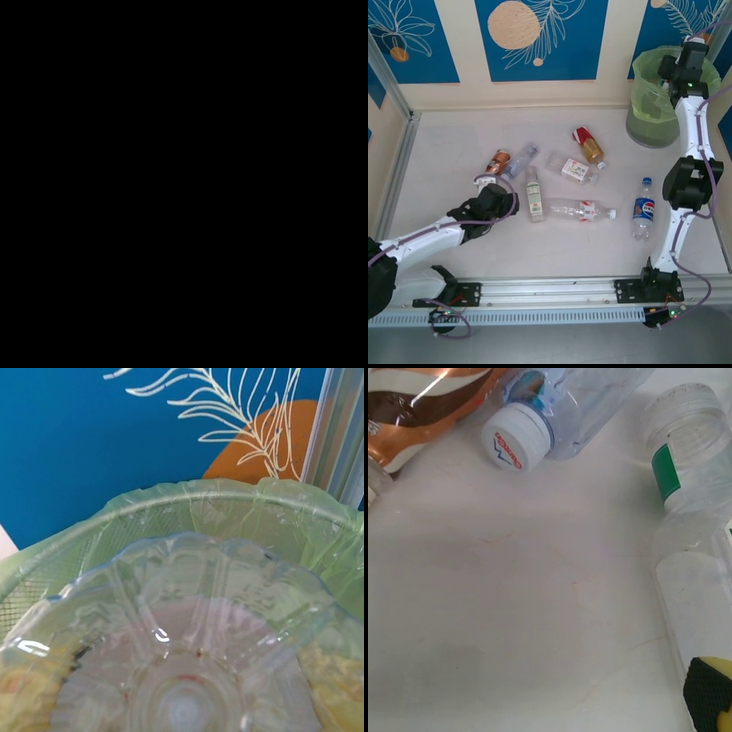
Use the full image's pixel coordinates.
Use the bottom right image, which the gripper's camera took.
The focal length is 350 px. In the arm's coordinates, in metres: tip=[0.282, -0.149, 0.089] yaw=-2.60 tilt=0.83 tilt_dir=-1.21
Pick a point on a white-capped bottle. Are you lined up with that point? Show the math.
White-capped bottle: pixel (592, 386)
Going straight down, the gripper lands at: (481, 677)
Error right in the picture ≈ 0.048 m
Error up in the picture ≈ 0.134 m
Picture right, in the arm's axes = (cos(yaw), sin(yaw)) = (cos(-2.60), sin(-2.60)) = (-0.857, -0.516)
Picture up, in the arm's axes = (-sin(yaw), cos(yaw)) = (0.516, -0.857)
Move = error right × picture right + error up × picture up = 0.048 × (-0.857, -0.516) + 0.134 × (0.516, -0.857) = (0.028, -0.140) m
Target = tip + move = (0.282, -0.149) + (0.028, -0.140) = (0.310, -0.289) m
Distance to move = √(0.028² + (-0.140)²) = 0.143 m
Lined up (within 0.02 m)? 0.143 ≥ 0.02, so no
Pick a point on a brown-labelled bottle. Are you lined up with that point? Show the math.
Brown-labelled bottle: pixel (424, 377)
Going straight down, the gripper lands at: (481, 677)
Error right in the picture ≈ -0.032 m
Error up in the picture ≈ 0.125 m
Picture right, in the arm's axes = (cos(yaw), sin(yaw)) = (cos(-2.60), sin(-2.60)) = (-0.857, -0.516)
Picture up, in the arm's axes = (-sin(yaw), cos(yaw)) = (0.516, -0.857)
Move = error right × picture right + error up × picture up = -0.032 × (-0.857, -0.516) + 0.125 × (0.516, -0.857) = (0.092, -0.091) m
Target = tip + move = (0.282, -0.149) + (0.092, -0.091) = (0.374, -0.240) m
Distance to move = √(0.092² + (-0.091)²) = 0.129 m
Lined up (within 0.02 m)? 0.129 ≥ 0.02, so no
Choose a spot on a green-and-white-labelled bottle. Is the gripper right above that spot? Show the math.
Green-and-white-labelled bottle: pixel (718, 573)
Going straight down, the gripper lands at: (481, 677)
Error right in the picture ≈ 0.089 m
Error up in the picture ≈ 0.037 m
Picture right, in the arm's axes = (cos(yaw), sin(yaw)) = (cos(-2.60), sin(-2.60)) = (-0.857, -0.516)
Picture up, in the arm's axes = (-sin(yaw), cos(yaw)) = (0.516, -0.857)
Move = error right × picture right + error up × picture up = 0.089 × (-0.857, -0.516) + 0.037 × (0.516, -0.857) = (-0.057, -0.078) m
Target = tip + move = (0.282, -0.149) + (-0.057, -0.078) = (0.225, -0.227) m
Distance to move = √((-0.057)² + (-0.078)²) = 0.097 m
Lined up (within 0.02 m)? 0.097 ≥ 0.02, so no
